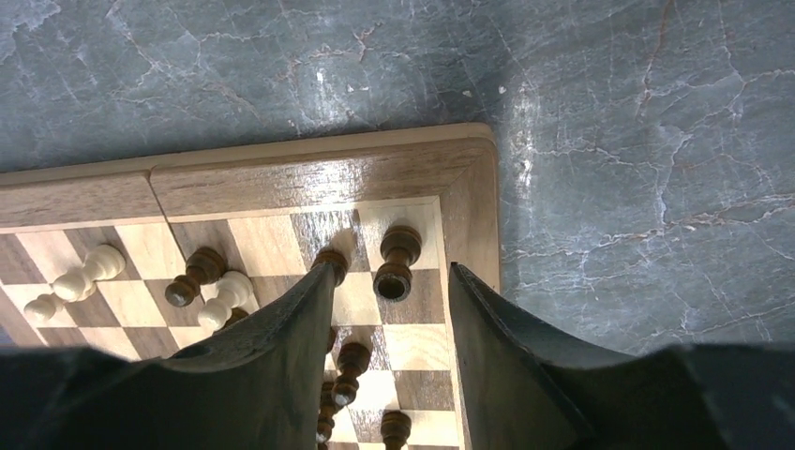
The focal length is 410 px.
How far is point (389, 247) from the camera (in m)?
0.160
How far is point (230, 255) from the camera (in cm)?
18.4
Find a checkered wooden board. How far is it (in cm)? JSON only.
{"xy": [125, 321], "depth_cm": 21.7}
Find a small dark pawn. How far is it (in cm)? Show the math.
Pixel: (205, 266)
Edge pixels: (169, 302), (218, 254)
Span in the image = √((218 − 169)² + (302 − 254)²) = 69 px
Real span ≈ 2.8 cm
Depth = focal length × real span / span in the image = 410 × 2.8 / 69 = 16.6 cm
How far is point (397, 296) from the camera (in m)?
0.143
